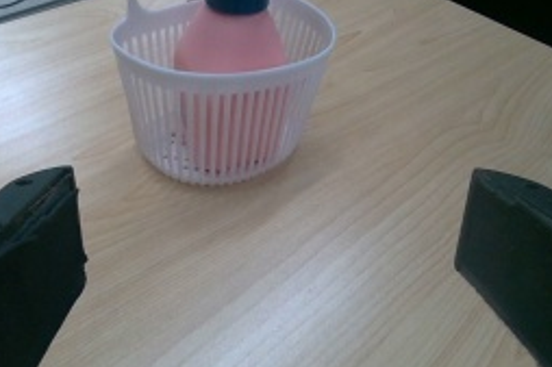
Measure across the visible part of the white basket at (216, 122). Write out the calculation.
Physical size ~ 13.3 cm
Edges: (111, 34), (305, 117)
Size in pixels = sqrt((305 - 111)**2 + (117 - 34)**2) = 211 px
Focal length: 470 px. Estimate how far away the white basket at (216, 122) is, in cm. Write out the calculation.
Depth = focal length * physical size / size in pixels = 470 * 13.3 / 211 = 29.6 cm
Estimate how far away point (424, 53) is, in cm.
47.5
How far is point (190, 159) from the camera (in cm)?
30.6
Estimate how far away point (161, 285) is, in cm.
27.9
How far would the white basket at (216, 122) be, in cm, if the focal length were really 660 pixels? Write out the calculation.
Depth = focal length * physical size / size in pixels = 660 * 13.3 / 211 = 41.6 cm
